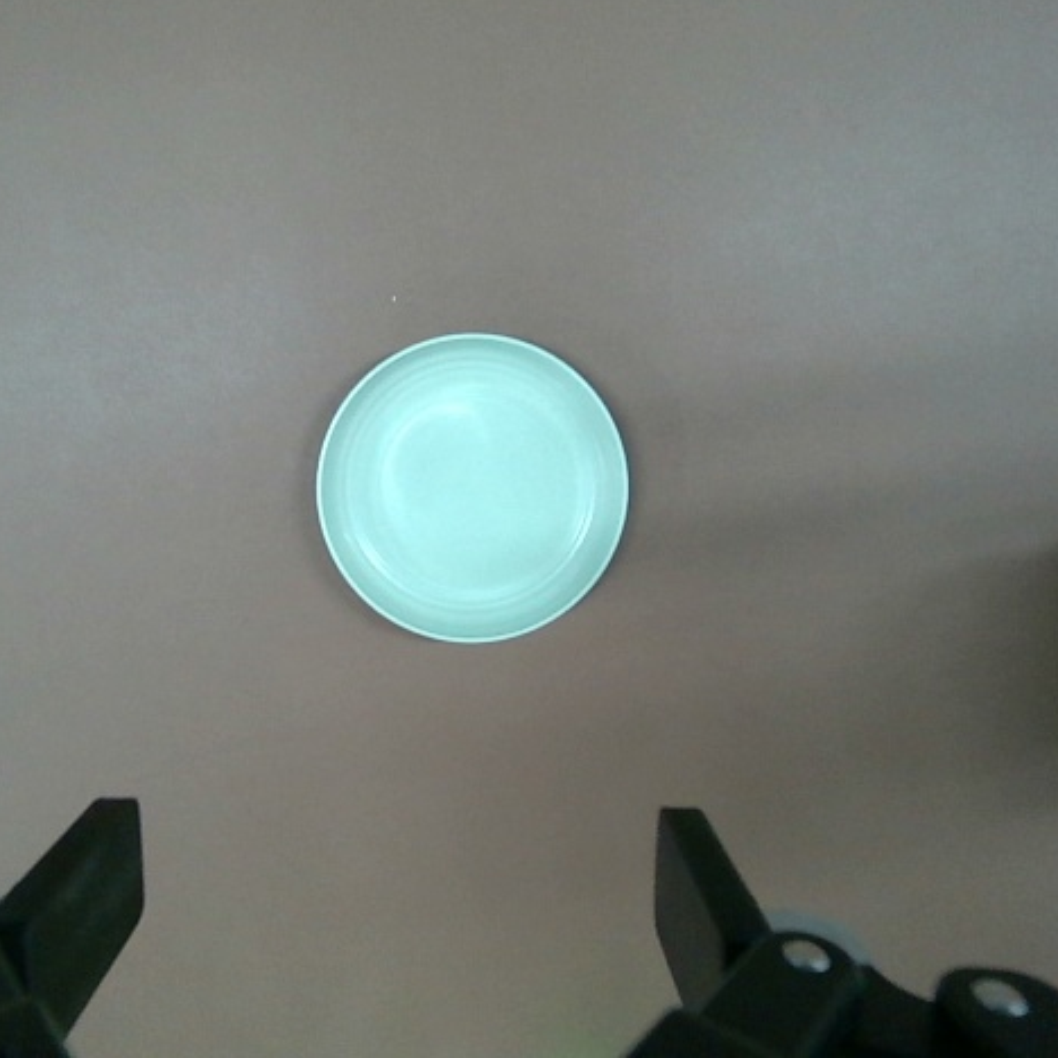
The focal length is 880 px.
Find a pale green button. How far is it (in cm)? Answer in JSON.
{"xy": [475, 469], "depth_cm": 54.2}
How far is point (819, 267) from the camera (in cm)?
51.6
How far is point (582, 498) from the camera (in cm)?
53.8
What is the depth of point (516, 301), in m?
0.526
